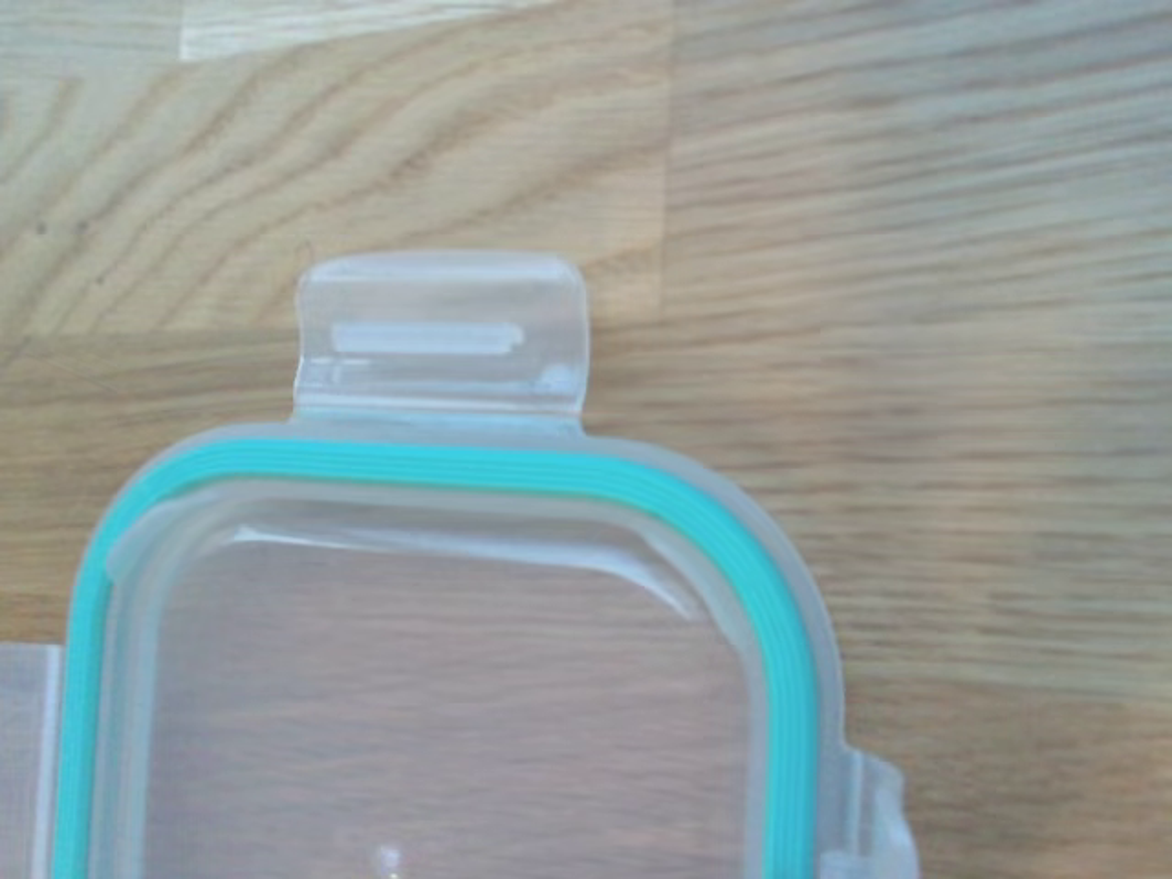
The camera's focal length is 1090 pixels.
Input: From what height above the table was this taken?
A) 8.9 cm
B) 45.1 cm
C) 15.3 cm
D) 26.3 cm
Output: C) 15.3 cm
